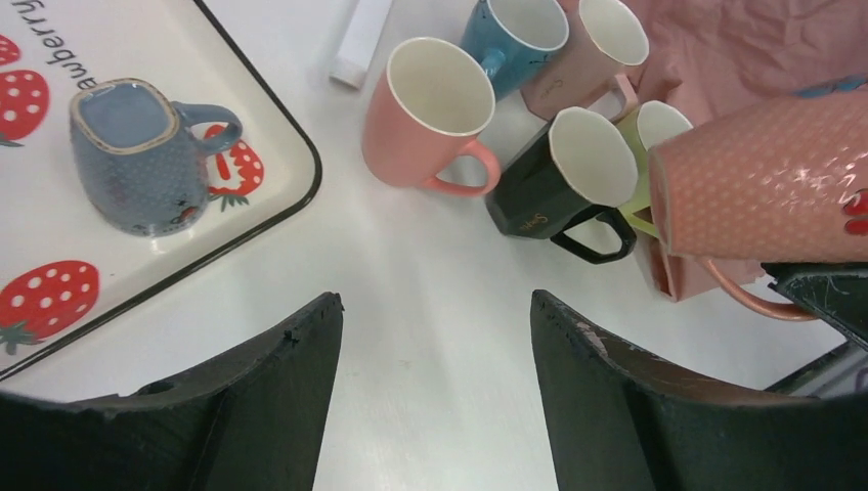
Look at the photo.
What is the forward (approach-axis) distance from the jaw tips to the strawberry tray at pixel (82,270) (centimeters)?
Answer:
Still 7.9 cm.
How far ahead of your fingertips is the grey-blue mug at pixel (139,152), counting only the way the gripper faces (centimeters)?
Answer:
Approx. 9.9 cm.
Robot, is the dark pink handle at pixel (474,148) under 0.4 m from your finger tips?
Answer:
Yes.
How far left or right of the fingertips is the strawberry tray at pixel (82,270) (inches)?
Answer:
About 8.5 in to the left.
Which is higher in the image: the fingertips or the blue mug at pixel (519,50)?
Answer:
The blue mug at pixel (519,50) is higher in the image.
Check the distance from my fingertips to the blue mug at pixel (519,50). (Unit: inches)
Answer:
Distance is 11.1 in.
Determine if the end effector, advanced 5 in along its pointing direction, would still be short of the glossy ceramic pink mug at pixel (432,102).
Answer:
Yes.
